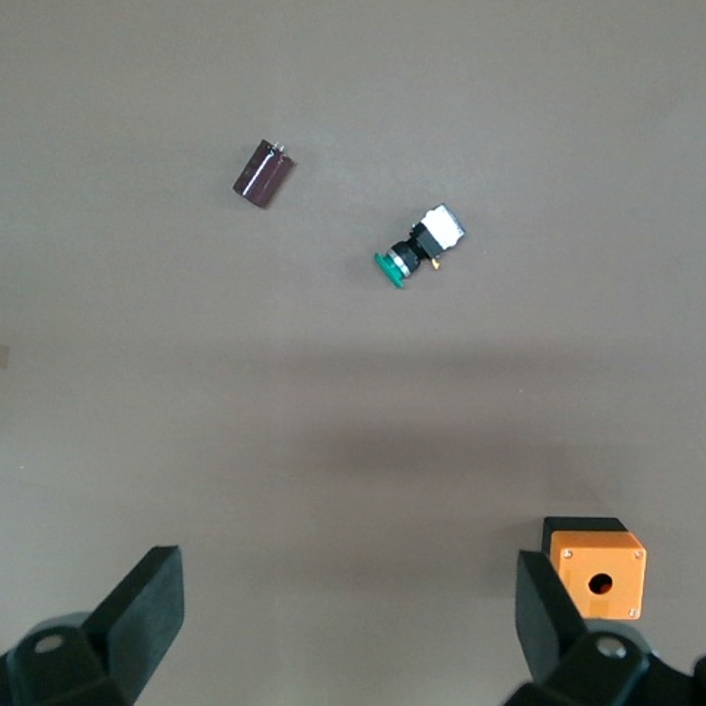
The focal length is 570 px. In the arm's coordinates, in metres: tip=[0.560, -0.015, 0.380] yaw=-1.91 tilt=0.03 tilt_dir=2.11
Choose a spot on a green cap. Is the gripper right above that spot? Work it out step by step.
Green cap: at (383, 261)
Spot straight below the gripper: (385, 361)
Gap right in the picture ≈ 0.001 m
Gap up in the picture ≈ 0.094 m
Picture right, in the arm's axes = (cos(yaw), sin(yaw)) = (cos(-1.91), sin(-1.91)) = (-0.333, -0.943)
Picture up, in the arm's axes = (-sin(yaw), cos(yaw)) = (0.943, -0.333)
Move = gap right · picture right + gap up · picture up = 0.001 · (-0.333, -0.943) + 0.094 · (0.943, -0.333) = (0.088, -0.032) m
Target = tip + move = (0.560, -0.015) + (0.088, -0.032) = (0.648, -0.047) m
Length of the move = √(0.088² + (-0.032)²) = 0.094 m
Lined up (within 0.02 m)? 0.094 ≥ 0.02, so no
